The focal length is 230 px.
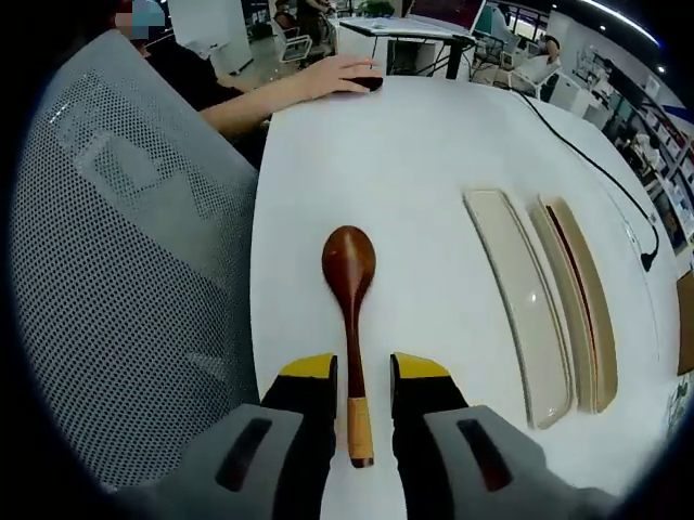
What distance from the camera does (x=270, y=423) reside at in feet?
0.171

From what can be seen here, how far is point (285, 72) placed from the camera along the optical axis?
7.593 ft

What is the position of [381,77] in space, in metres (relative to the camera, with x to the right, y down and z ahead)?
(0.039, -0.307, 0.313)

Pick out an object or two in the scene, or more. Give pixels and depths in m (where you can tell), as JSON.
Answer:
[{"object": "wooden spoon", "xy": [350, 284], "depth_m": 0.156}, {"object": "white counter", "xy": [423, 161], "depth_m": 0.232}, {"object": "slim dark utensil", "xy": [569, 260]}]

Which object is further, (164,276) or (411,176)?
(411,176)

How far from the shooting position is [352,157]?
0.236 meters

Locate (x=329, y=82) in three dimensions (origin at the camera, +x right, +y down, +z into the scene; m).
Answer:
(-0.048, -0.275, 0.294)

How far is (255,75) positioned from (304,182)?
3631 mm

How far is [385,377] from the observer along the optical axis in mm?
135

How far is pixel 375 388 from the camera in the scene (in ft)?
0.432

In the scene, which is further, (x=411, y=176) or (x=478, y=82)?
(x=478, y=82)

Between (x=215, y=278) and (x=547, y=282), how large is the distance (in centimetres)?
30.8

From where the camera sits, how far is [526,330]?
0.142 m

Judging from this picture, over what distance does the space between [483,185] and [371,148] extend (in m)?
0.132

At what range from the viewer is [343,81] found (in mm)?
295

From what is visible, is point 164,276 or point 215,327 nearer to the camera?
point 164,276

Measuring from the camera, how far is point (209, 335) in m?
0.152

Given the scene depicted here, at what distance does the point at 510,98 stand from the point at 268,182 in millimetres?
588
